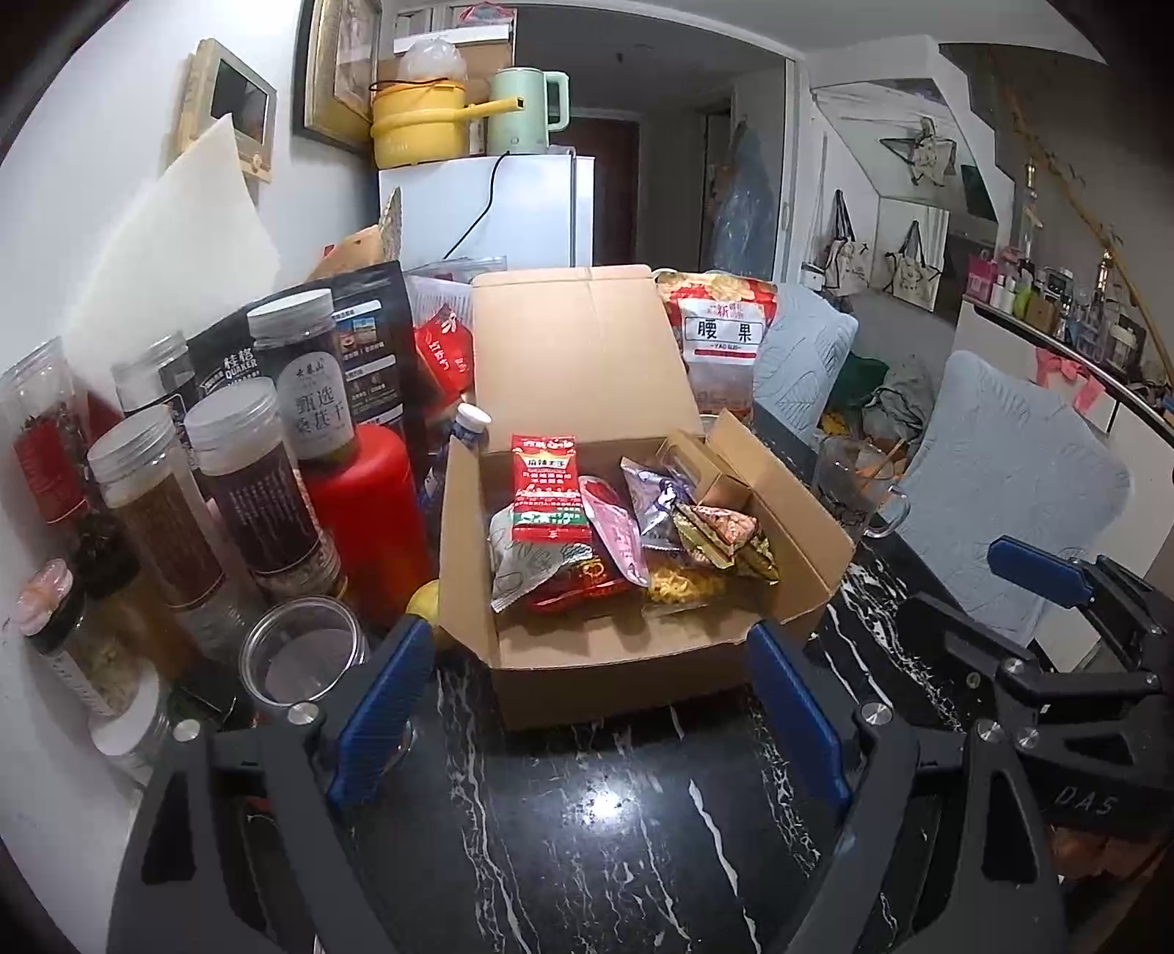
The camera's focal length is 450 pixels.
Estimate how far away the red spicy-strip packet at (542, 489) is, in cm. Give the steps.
Physical size ≈ 5.1 cm
Edge pixels: (514, 489), (578, 489)
Apparent size = 578 − 514 = 64 px
Depth = focal length × physical size ÷ apparent size = 450 × 5.1 ÷ 64 = 35.9 cm
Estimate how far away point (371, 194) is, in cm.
95.5
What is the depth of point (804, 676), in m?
0.08
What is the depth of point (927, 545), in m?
0.63
